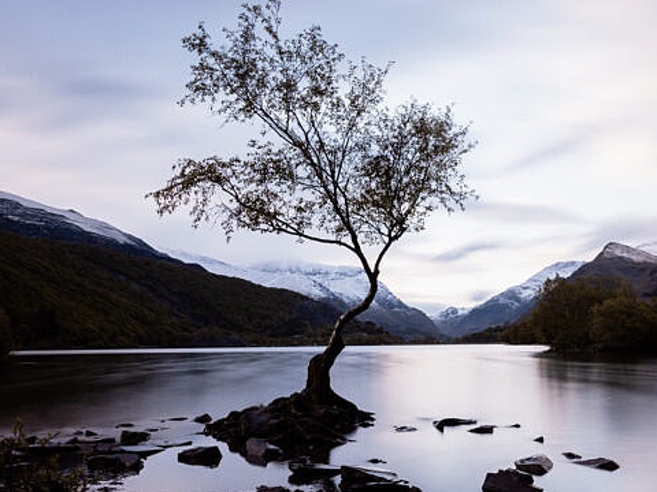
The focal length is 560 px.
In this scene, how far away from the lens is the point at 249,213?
2963 centimetres

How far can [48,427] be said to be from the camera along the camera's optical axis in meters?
27.7

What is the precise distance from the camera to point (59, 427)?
27.7 meters

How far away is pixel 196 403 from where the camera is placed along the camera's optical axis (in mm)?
38015

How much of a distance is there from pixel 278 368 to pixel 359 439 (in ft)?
186

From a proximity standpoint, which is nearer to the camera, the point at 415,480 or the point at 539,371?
the point at 415,480

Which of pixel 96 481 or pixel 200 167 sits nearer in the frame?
pixel 96 481

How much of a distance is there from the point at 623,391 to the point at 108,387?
42708 mm

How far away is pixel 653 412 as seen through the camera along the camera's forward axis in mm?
29263

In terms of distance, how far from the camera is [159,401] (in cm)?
3977

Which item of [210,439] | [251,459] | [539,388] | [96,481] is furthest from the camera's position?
[539,388]

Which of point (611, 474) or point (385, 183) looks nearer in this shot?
point (611, 474)

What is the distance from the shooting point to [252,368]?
260ft

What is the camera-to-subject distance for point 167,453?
783 inches

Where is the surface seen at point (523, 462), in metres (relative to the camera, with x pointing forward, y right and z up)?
(16.32, 5.93, -6.59)

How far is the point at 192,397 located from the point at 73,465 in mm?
25918

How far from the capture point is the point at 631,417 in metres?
27.6

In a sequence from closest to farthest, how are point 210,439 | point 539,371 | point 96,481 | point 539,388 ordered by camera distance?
point 96,481, point 210,439, point 539,388, point 539,371

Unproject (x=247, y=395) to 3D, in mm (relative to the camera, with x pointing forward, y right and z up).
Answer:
(42575, -5973, -11237)

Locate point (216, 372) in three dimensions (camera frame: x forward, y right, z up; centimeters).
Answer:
(7132, -1366, -1580)

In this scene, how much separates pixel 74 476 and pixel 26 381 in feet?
167

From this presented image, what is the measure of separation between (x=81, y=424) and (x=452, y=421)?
1800 centimetres

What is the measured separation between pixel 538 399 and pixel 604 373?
29698 mm
